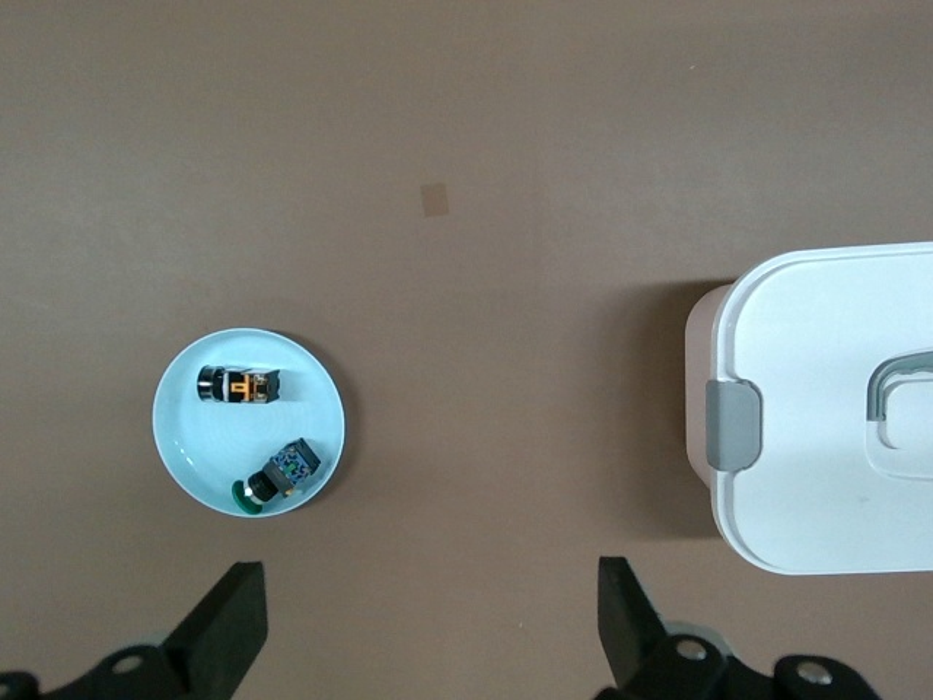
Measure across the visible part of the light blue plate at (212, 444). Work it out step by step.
True span ~ 18.3 cm
Edges: (153, 422), (343, 422)
Span in the image = 343 - 153 = 190 px
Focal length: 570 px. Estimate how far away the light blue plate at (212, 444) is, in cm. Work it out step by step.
Depth = focal length * true span / span in the image = 570 * 18.3 / 190 = 54.9 cm
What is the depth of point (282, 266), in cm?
54.2
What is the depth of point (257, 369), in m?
0.547
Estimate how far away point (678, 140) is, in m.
0.524
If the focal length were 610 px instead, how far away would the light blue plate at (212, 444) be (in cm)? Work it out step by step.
Depth = focal length * true span / span in the image = 610 * 18.3 / 190 = 58.8 cm
